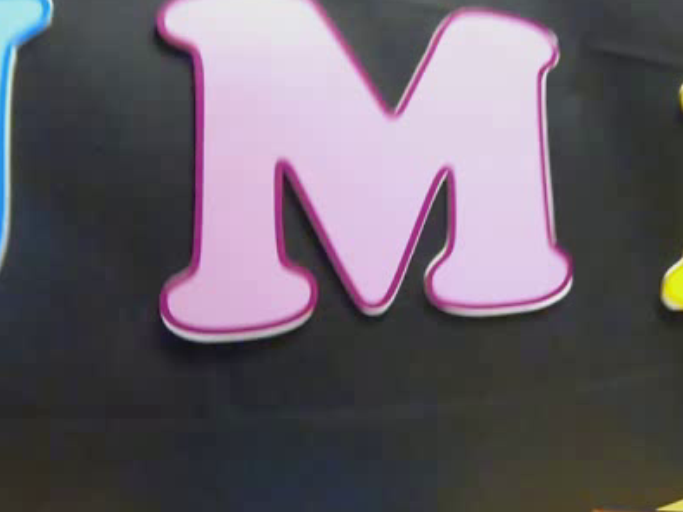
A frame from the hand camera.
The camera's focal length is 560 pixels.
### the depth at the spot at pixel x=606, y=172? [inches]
19.0

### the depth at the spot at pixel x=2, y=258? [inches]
14.3

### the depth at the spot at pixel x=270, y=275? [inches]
16.1

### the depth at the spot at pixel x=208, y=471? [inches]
16.4

